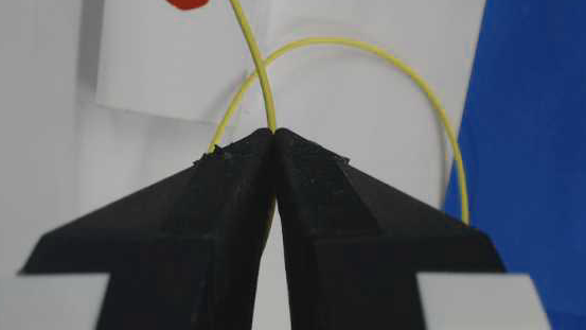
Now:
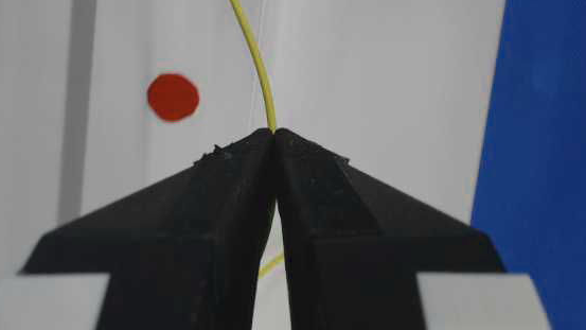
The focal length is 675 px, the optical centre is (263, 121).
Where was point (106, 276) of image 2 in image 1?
on the gripper
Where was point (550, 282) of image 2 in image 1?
[558, 40]
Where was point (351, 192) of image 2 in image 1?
on the gripper
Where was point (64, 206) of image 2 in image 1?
out of view
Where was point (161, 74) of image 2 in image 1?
out of view
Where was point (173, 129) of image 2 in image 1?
out of view
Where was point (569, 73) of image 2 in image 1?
out of view
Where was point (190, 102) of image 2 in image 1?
out of view
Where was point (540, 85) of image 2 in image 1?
out of view
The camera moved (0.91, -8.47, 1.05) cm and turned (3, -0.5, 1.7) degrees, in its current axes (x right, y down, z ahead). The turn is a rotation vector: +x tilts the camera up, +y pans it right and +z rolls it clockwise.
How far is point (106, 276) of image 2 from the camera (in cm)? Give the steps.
Match in image 1: it moves with the camera, so can't triangulate
Depth by eye ≈ 6.9 cm
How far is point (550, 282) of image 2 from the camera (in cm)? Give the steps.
Match in image 1: (558, 40)
Lens distortion: small
With the camera's turn undone = (558, 40) rotated by (-3, 0.5, -1.7) degrees = (561, 67)
Parallax in y = 67 - 282 = -215 px
Pixels from centre = 67 - 121 = -54 px
Depth = (focal length * move down - pixels from centre * move ahead) / parallax = (675 * (-8.47) - (-54) * 1.05) / (-215) = (-5717.25 - (-56.7)) / (-215) = -5660.55 / (-215) = 26.3 cm
